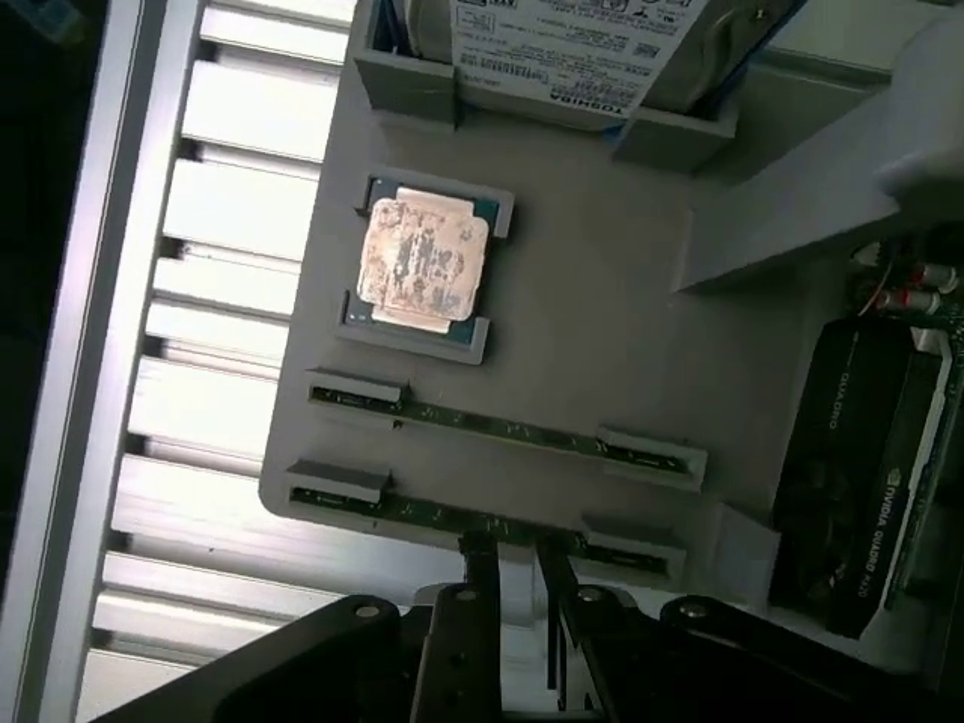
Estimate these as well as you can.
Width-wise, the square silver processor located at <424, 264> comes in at 1.7 in.
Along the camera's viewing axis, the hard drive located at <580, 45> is 6.5 in out.
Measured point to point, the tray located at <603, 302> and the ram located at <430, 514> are 4.1 in apart.
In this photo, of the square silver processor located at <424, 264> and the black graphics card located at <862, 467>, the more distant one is the square silver processor.
